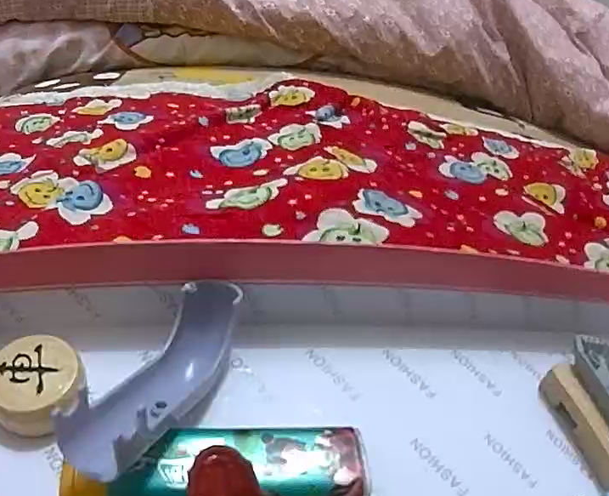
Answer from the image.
**Question:** Is the camera more than 93mm away from the spot at pixel (333, 407)?
A) No B) Yes
**Answer:** B

**Question:** Which is at less depth: the spot at pixel (59, 211) or the spot at pixel (160, 268)?
A) the spot at pixel (59, 211) B) the spot at pixel (160, 268)
**Answer:** B

**Question:** Out of the spot at pixel (64, 484) and the spot at pixel (254, 403), which is closer in?
A) the spot at pixel (254, 403) B) the spot at pixel (64, 484)
**Answer:** B

